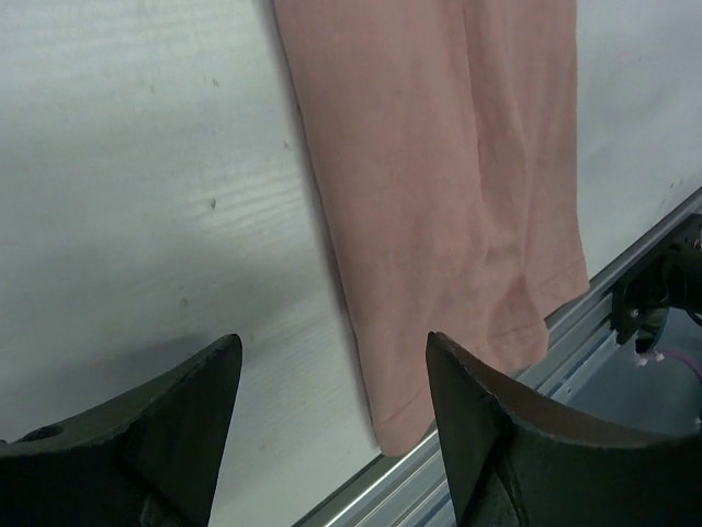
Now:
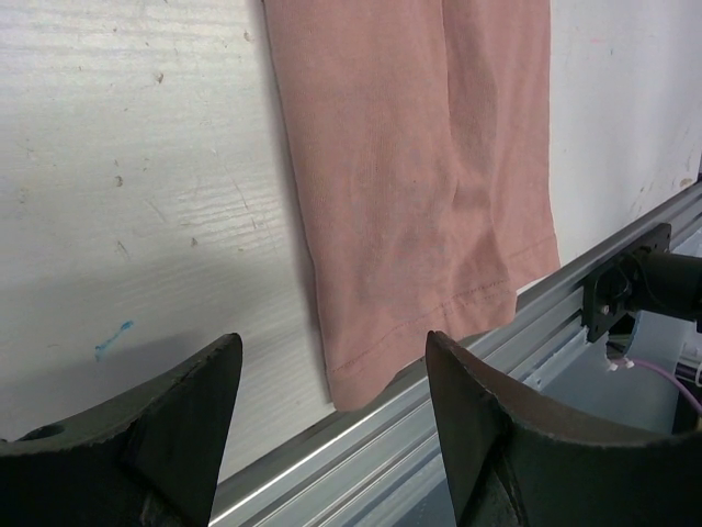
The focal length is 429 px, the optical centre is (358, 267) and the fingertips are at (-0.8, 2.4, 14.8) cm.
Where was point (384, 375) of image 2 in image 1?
[424, 423]
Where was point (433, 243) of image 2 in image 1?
[468, 297]
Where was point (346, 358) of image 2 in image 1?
[391, 411]
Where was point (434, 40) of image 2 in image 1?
[464, 113]
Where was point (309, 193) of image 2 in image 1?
[351, 279]
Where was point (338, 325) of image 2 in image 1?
[382, 384]
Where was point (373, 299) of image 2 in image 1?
[413, 354]
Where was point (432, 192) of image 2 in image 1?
[466, 255]
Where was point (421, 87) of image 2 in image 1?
[453, 162]
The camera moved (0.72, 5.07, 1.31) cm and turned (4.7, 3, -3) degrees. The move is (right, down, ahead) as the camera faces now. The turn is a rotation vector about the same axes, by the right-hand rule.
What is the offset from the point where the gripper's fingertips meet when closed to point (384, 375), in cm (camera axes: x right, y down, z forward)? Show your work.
In image 1: (424, 423)
Lens distortion: small
Corrected for the turn = (424, 423) rotated by (-4.7, -3, 3) degrees = (394, 466)
Disparity in y = 466 - 375 = 91 px
Pixels from centre = 466 - 267 = 199 px
Depth = (focal length * move down - pixels from centre * move ahead) / disparity = (429 * 5.07 - 199 * 1.31) / 91 = (2175.03 - 260.69) / 91 = 1914.34 / 91 = 21.0 cm
Right of the camera = (x - centre x) * depth / focal length = (384 - 358) * 21.0 / 429 = 1.3 cm
Down from the camera = (y - centre y) * depth / focal length = (375 - 267) * 21.0 / 429 = 5.3 cm
Offset = (right, down, depth) - fingertips = (1.3, 5.3, 21.0) - (-0.8, 2.4, 14.8) = (2.1, 2.9, 6.2) cm
Between the fingers? no
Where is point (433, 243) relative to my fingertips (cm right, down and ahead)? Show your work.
In image 1: (468, 297)
Lens distortion: small
Corrected for the turn = (468, 297) rotated by (-4.7, -3, 3) degrees = (443, 337)
Disparity in y = 337 - 243 = 94 px
Pixels from centre = 337 - 267 = 70 px
Depth = (focal length * move down - pixels from centre * move ahead) / disparity = (429 * 5.07 - 70 * 1.31) / 94 = (2175.03 - 91.7) / 94 = 2083.33 / 94 = 22.2 cm
Right of the camera = (x - centre x) * depth / focal length = (433 - 358) * 22.2 / 429 = 3.9 cm
Down from the camera = (y - centre y) * depth / focal length = (243 - 267) * 22.2 / 429 = -1.2 cm
Offset = (right, down, depth) - fingertips = (3.9, -1.2, 22.2) - (-0.8, 2.4, 14.8) = (4.7, -3.6, 7.4) cm
Between the fingers? no
